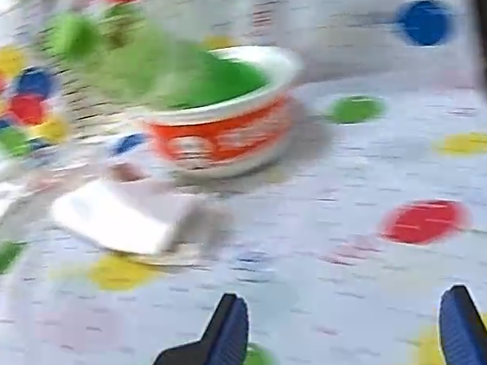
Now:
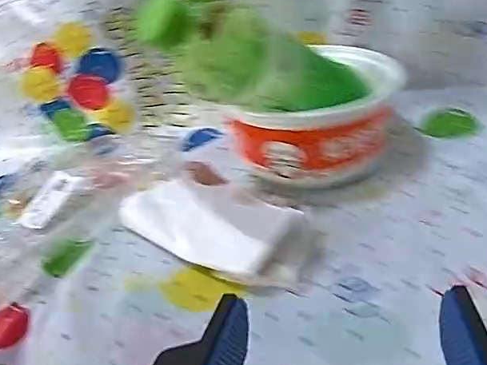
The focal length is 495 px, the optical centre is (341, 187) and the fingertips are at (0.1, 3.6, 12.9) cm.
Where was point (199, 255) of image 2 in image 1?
[117, 242]
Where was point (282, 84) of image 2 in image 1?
[181, 83]
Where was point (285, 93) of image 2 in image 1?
[184, 91]
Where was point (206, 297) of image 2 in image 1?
[128, 278]
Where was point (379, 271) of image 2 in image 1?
[275, 244]
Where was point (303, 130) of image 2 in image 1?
[205, 123]
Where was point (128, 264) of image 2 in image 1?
[59, 256]
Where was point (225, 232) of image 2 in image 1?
[139, 221]
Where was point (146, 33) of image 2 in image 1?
[56, 49]
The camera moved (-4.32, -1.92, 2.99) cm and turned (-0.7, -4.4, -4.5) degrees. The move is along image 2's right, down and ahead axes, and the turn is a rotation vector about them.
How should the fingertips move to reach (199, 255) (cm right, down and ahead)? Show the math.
Same point in image 1: (117, 242)
Lens distortion: too large to triangulate
Estimated depth ≈ 29.1 cm
Right of the camera ≈ -8.6 cm
Down from the camera ≈ 4.2 cm
From the fingertips = (right, down, depth) − fingertips = (-8.6, 4.2, 29.1) − (0.1, 3.6, 12.9) = (-8.7, 0.6, 16.2) cm
Between the fingers? no
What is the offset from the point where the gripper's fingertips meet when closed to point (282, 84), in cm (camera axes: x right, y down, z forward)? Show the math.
Same point in image 1: (181, 83)
Lens distortion: too large to triangulate
Estimated depth ≈ 30.5 cm
Right of the camera ≈ -3.7 cm
Down from the camera ≈ -6.5 cm
From the fingertips = (right, down, depth) − fingertips = (-3.7, -6.5, 30.5) − (0.1, 3.6, 12.9) = (-3.8, -10.1, 17.6) cm
Between the fingers? no
